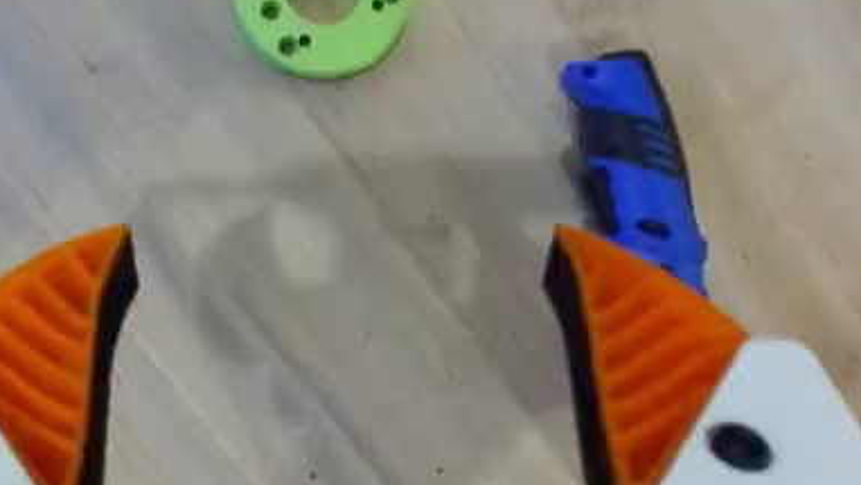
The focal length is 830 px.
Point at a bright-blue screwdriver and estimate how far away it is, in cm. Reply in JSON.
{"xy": [638, 163], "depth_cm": 39.9}
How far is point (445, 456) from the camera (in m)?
0.456
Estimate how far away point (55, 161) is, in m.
0.424
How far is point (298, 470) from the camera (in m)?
0.453
